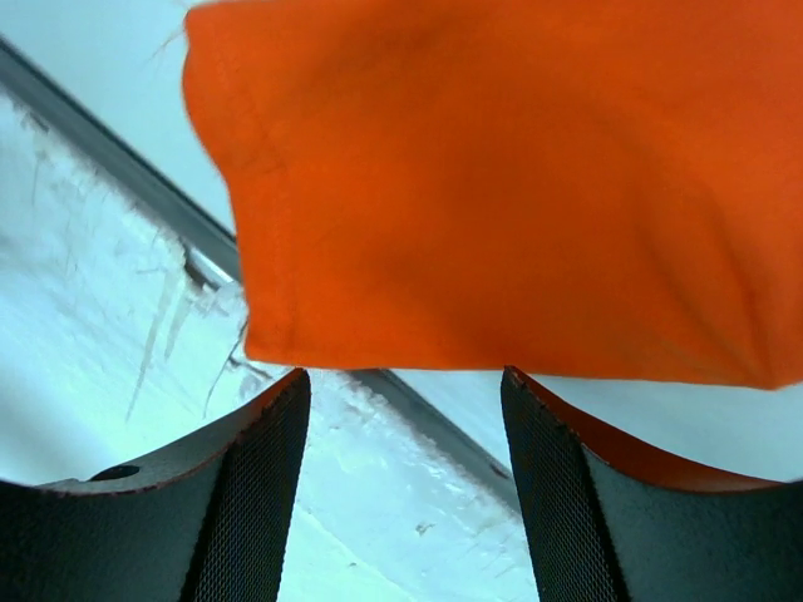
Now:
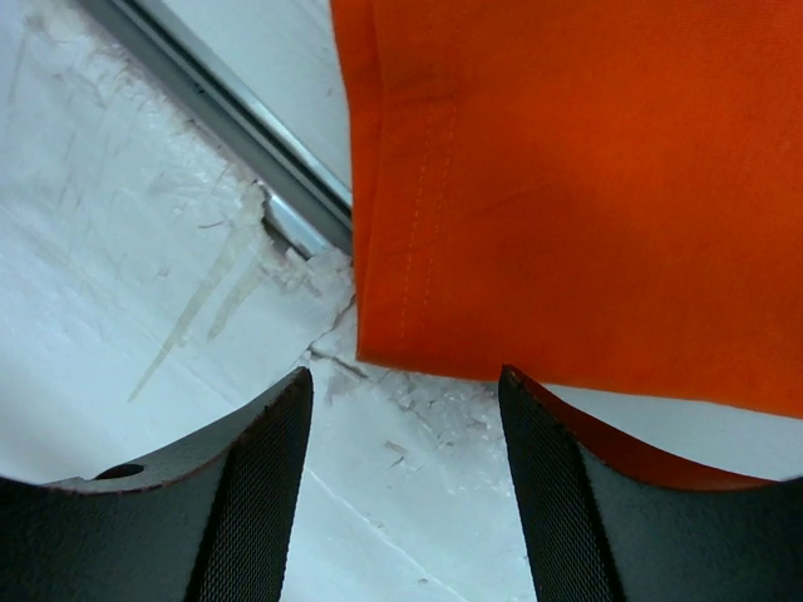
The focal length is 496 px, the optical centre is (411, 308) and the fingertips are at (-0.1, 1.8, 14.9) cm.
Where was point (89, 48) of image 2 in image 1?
[73, 164]
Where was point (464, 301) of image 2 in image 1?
[314, 309]
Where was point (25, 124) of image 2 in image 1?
[41, 220]
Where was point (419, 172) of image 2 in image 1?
[271, 221]
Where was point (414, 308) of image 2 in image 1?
[287, 319]
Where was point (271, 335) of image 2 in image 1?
[203, 351]
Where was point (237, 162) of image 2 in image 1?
[166, 227]
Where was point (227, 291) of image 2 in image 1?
[171, 320]
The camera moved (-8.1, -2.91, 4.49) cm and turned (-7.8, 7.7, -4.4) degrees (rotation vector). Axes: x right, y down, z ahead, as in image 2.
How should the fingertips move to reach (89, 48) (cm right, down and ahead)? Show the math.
Match in image 1: (73, 164)
Lens distortion: small
Without the rotation = (73, 164) rotated by (7.8, -7.7, 4.4) degrees = (-43, 32)
Shift in x = -43 − 89 = -132 px
Pixels from centre = -43 − 411 = -454 px
Depth = (focal length × move right − pixels from centre × move ahead) / shift = (496 × (-8.1) − (-454) × 4.49) / (-132) = (-4017.6 − (-2038.46)) / (-132) = -1979.14 / (-132) = 15.0 cm
Right of the camera ≈ -9.9 cm
Down from the camera ≈ -8.0 cm
Offset = (right, down, depth) − fingertips = (-9.9, -8.0, 15.0) − (-0.1, 1.8, 14.9) = (-9.8, -9.8, 0.1) cm
Between the fingers? no
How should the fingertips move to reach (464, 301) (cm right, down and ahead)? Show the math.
Match in image 1: (314, 309)
Lens distortion: small
Without the rotation = (314, 309) rotated by (7.8, -7.7, 4.4) degrees = (244, 229)
Shift in x = 244 − 464 = -220 px
Pixels from centre = 244 − 411 = -167 px
Depth = (focal length × move right − pixels from centre × move ahead) / shift = (496 × (-8.1) − (-167) × 4.49) / (-220) = (-4017.6 − (-749.83)) / (-220) = -3267.77 / (-220) = 14.9 cm
Right of the camera = (x − centre x) × depth / focal length = (464 − 411) × 14.9 / 496 = 1.6 cm
Down from the camera = (y − centre y) × depth / focal length = (301 − 308) × 14.9 / 496 = -0.2 cm
Offset = (right, down, depth) − fingertips = (1.6, -0.2, 14.9) − (-0.1, 1.8, 14.9) = (1.7, -2.0, 0.0) cm
Between the fingers? no
